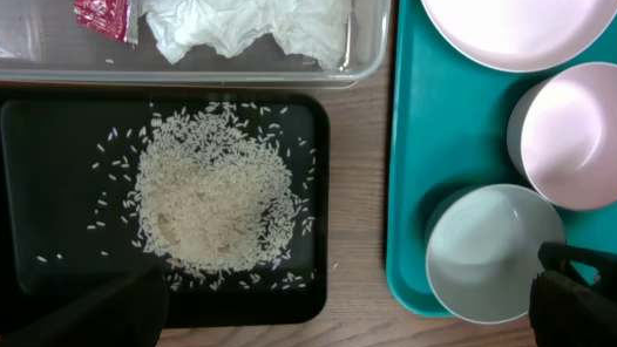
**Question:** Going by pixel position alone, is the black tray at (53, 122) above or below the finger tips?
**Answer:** above

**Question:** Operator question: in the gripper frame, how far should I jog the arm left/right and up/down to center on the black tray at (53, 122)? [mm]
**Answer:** left: 238 mm / down: 40 mm

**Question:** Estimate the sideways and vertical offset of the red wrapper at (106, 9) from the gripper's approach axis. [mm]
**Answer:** left: 162 mm / up: 47 mm

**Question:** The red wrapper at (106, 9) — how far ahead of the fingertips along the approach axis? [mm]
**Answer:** 194 mm

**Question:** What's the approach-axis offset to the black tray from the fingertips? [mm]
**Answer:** 211 mm

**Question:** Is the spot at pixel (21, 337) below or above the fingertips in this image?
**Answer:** below

